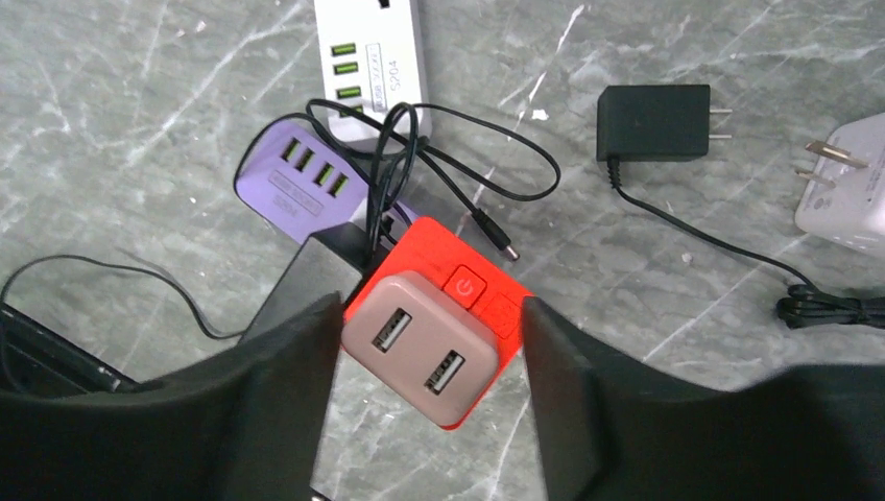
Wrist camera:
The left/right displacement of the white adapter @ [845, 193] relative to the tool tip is 18.5 cm right.
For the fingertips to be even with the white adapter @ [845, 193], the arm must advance 6.9 cm.
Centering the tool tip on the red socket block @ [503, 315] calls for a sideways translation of 2.5 cm right.
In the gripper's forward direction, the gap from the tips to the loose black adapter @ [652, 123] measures 10.5 cm.
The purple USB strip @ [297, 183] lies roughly 12.1 cm from the fingertips.
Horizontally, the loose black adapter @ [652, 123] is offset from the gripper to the right.
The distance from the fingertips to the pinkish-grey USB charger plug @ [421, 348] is 3.0 cm.
